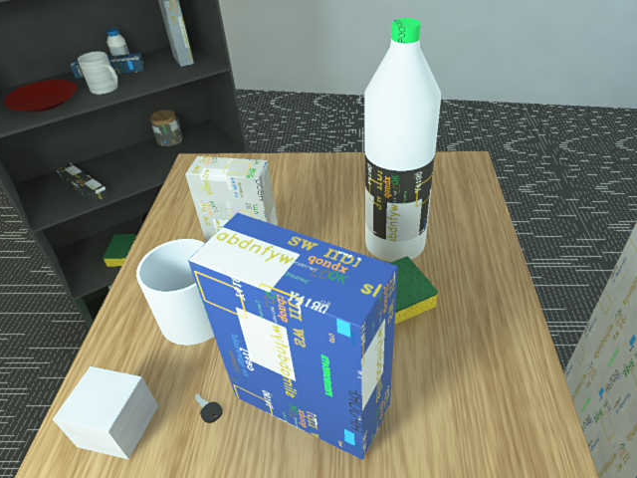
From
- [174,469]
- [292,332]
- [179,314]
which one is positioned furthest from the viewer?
[179,314]

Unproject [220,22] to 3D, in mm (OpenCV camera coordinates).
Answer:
(-261, -580, 1340)

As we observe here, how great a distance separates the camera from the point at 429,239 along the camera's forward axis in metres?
0.717

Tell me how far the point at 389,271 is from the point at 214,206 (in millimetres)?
297

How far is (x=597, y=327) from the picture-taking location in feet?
3.770

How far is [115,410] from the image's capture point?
0.485 meters

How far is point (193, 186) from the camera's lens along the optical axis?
0.591 meters

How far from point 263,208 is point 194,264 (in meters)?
0.199

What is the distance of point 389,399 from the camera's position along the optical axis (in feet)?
1.701

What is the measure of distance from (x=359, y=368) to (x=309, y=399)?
0.104 meters

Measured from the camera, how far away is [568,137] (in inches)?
100.87

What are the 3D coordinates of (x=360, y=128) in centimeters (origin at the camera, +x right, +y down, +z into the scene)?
(23.9, -61.9, 275.7)

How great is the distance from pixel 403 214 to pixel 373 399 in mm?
260

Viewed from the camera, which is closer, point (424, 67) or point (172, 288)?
point (424, 67)

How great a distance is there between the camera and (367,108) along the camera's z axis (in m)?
0.561

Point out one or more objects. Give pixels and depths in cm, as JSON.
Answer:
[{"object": "box", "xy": [302, 328], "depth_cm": 38.4}, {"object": "key", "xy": [209, 409], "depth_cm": 54.0}, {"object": "bottle", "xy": [400, 146], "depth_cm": 56.1}, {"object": "mug", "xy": [179, 306], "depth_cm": 56.1}]

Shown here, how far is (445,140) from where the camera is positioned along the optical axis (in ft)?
8.573

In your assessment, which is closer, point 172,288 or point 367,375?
point 367,375
